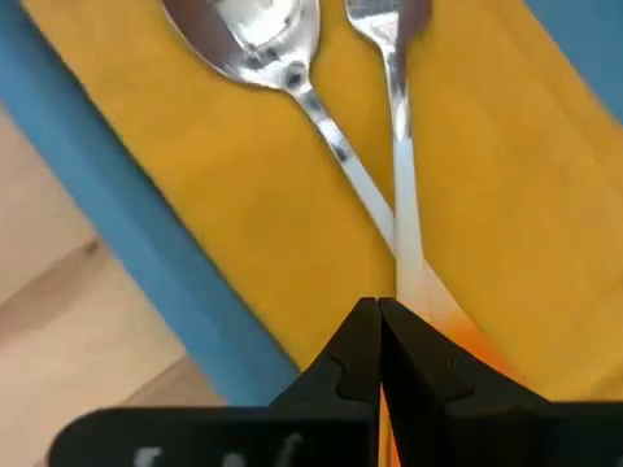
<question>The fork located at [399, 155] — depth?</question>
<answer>~13.0 cm</answer>
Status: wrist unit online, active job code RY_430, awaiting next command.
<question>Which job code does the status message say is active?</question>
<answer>The active job code is RY_430.</answer>
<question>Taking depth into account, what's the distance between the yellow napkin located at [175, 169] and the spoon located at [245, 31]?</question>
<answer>~4.8 cm</answer>
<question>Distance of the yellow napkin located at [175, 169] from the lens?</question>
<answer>~13.4 cm</answer>
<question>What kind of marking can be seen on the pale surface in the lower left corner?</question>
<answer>It has a wood-like look, with darker brown streaks and a dark spot.</answer>
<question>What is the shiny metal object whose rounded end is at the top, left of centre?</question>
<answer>It is a metal spoon.</answer>
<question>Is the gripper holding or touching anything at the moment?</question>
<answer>Can't tell for sure from this view</answer>
